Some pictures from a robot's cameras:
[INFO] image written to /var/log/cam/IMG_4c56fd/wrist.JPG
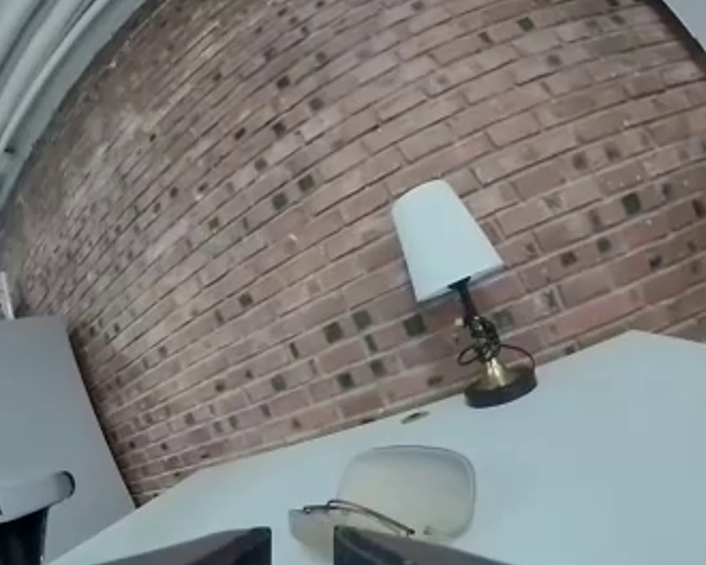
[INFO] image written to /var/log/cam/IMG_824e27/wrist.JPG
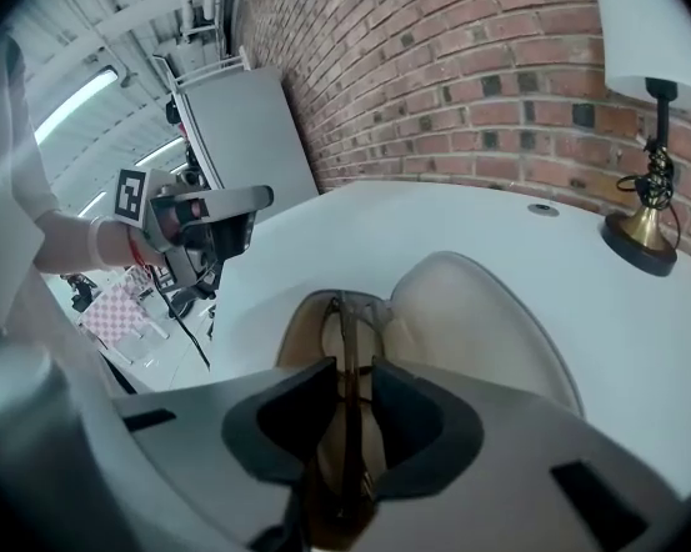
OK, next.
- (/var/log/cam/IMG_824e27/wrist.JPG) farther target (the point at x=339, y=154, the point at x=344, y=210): the point at x=339, y=154
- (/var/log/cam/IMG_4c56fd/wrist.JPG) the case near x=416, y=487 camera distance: 22.5 centimetres
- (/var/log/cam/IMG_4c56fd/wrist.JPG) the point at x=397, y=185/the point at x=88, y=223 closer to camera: the point at x=397, y=185
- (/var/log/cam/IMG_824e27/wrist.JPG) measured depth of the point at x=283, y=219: 62.4 centimetres
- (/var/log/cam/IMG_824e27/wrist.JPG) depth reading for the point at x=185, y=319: 174.6 centimetres
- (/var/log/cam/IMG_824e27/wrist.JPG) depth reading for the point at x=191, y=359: 126.6 centimetres
